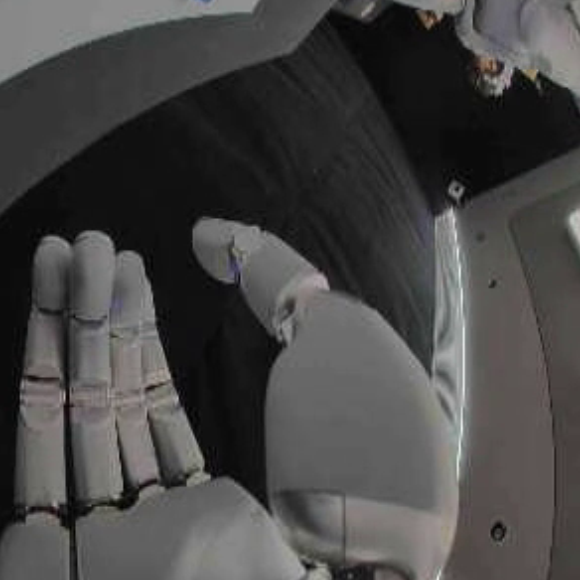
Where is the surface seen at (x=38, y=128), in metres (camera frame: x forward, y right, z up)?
(0.147, -0.204, 0.124)

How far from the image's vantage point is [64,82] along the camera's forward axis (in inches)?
5.60

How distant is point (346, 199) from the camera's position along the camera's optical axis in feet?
3.99

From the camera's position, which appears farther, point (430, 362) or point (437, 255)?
point (437, 255)

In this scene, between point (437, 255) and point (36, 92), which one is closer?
point (36, 92)

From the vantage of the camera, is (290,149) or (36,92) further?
(290,149)

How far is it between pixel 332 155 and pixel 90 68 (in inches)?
46.35

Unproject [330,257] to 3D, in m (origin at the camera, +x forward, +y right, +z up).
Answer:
(1.020, 0.154, 0.098)

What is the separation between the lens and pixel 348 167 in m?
1.32

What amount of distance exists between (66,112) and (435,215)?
2.93 m

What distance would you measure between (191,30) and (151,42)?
2.65 inches

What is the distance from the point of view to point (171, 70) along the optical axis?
294mm

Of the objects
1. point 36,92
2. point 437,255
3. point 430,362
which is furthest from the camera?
point 437,255

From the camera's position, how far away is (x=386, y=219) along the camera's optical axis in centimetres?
151.7

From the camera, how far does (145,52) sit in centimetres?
21.4

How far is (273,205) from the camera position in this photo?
85.0 cm

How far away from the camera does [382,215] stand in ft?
4.87

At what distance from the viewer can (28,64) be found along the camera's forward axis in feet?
0.32

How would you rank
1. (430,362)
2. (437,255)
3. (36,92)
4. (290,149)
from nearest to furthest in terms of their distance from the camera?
(36,92) < (290,149) < (430,362) < (437,255)

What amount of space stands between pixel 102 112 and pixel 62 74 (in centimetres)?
9.9

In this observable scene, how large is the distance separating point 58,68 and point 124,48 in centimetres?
7.3

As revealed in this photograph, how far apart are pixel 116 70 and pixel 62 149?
9.2cm

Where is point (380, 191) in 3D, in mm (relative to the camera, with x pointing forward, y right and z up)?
(1553, 546, 460)
